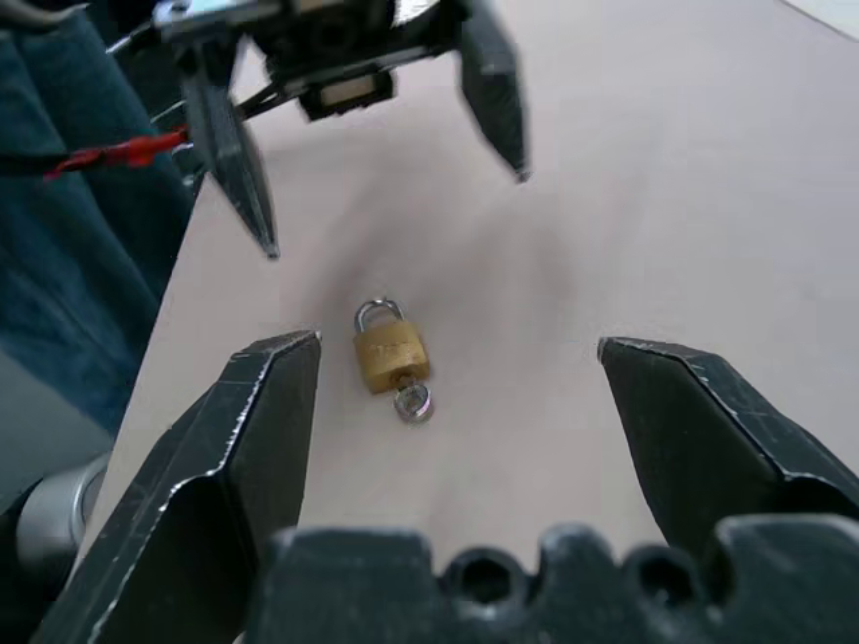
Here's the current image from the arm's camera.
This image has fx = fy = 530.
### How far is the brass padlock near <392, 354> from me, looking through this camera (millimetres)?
Roughly 201 mm.

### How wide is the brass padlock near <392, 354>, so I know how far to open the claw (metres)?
Roughly 0.025 m.

